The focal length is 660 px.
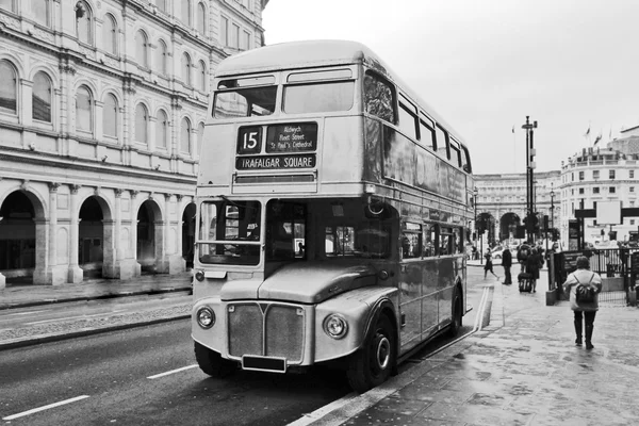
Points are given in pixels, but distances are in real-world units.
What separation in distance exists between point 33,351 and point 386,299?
7048 millimetres

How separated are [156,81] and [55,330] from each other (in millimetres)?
27275

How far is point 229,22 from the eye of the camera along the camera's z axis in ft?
153

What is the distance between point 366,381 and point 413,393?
0.63m

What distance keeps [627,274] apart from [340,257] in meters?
15.3

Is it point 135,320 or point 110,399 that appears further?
point 135,320

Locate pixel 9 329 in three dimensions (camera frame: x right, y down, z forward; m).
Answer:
(-6.91, 2.59, 14.68)

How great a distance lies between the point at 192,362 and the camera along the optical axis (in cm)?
1060

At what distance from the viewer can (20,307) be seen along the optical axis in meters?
22.8

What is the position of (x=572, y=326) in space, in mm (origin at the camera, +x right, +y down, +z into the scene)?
(5543, 2486, 14461)

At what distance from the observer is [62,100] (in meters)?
31.5

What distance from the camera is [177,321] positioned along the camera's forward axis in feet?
54.2

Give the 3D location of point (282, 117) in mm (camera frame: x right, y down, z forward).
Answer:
(-474, -1229, 8508)

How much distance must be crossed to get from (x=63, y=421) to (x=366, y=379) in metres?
3.51

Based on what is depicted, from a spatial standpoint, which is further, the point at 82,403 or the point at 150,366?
the point at 150,366

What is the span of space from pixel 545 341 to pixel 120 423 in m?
8.14

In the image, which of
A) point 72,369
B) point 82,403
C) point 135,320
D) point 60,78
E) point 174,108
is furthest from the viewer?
point 174,108

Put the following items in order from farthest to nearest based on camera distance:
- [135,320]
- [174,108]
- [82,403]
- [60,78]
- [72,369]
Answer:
[174,108] > [60,78] > [135,320] > [72,369] > [82,403]

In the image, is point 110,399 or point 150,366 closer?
point 110,399

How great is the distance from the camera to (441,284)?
12438 millimetres

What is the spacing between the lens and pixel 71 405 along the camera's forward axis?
26.0ft

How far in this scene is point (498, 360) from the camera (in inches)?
399

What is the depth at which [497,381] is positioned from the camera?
8.58 m
